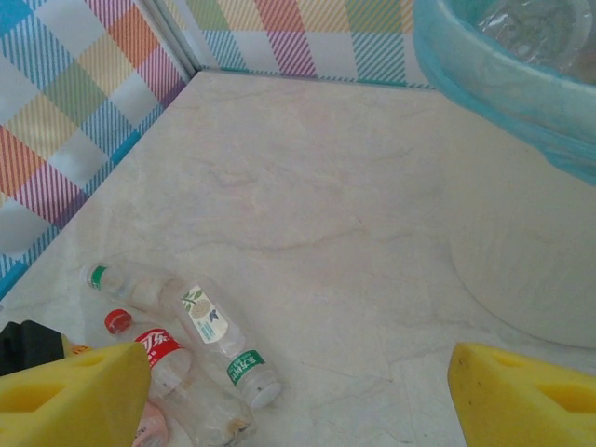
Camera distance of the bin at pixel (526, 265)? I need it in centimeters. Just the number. 24.9
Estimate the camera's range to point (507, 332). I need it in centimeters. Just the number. 36.0
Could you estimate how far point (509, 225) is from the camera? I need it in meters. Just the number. 0.225
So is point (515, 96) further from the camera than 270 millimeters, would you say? no
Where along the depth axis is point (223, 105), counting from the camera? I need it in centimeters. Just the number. 72.4
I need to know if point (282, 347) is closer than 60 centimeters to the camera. yes
